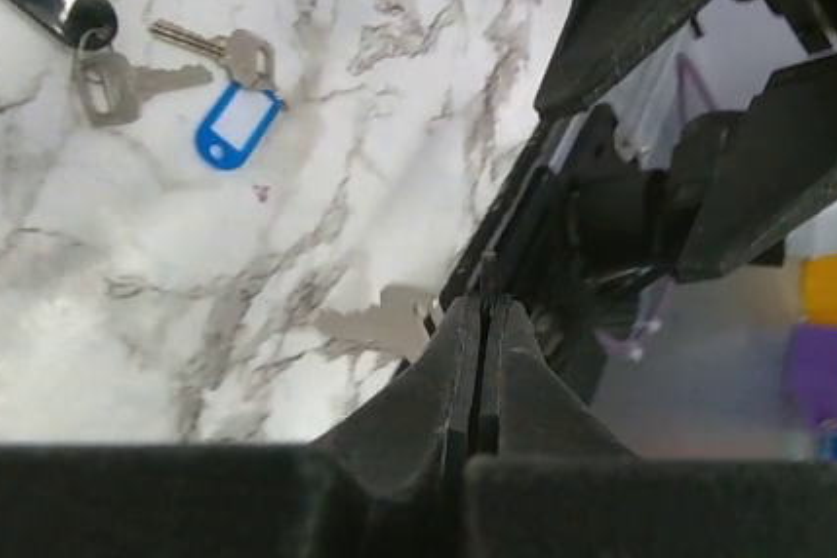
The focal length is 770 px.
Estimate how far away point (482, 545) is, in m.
0.03
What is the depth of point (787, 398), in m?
0.84
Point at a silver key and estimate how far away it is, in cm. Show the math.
Position in the image: (112, 86)
Endpoints: (75, 87), (194, 87)
Span in pixels = 194 − 75 = 119 px
True span ≈ 4.2 cm
Depth = focal length × true span / span in pixels = 770 × 4.2 / 119 = 27.2 cm
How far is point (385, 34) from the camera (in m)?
0.38
